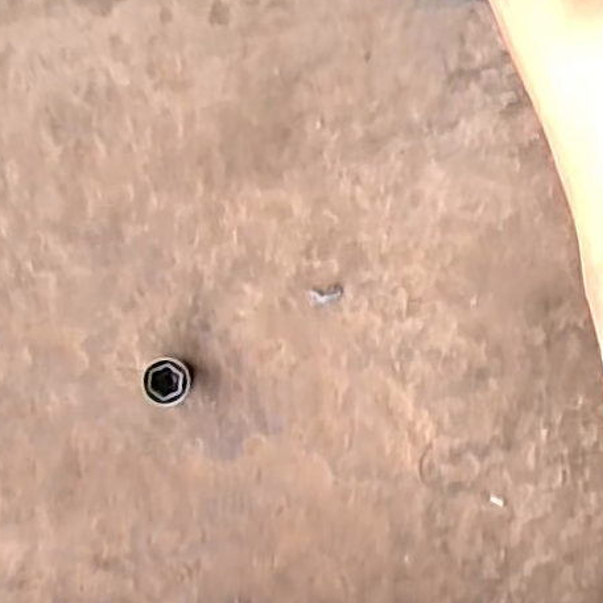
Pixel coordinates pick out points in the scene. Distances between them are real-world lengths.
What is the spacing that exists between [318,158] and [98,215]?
0.146m

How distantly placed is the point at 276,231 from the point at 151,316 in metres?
0.098

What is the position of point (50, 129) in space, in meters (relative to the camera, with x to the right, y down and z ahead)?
(-0.155, -0.105, 0.503)

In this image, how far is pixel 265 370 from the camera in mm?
512

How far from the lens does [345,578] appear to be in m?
0.511

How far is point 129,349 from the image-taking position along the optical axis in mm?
501

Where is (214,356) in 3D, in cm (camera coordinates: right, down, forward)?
(-5.6, 3.7, 50.8)

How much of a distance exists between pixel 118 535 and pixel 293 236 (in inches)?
8.81

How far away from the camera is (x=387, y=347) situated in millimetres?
523

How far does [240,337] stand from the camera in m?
0.511

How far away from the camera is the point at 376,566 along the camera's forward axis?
515 mm

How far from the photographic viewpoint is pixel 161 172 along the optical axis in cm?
51.2

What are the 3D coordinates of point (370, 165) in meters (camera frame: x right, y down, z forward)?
(0.047, -0.090, 0.529)

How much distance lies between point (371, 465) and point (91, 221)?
0.241m

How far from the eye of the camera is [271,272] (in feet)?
1.697

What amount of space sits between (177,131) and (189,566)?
0.281 m

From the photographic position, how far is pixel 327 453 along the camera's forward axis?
515 millimetres

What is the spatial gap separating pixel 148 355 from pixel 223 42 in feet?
0.679
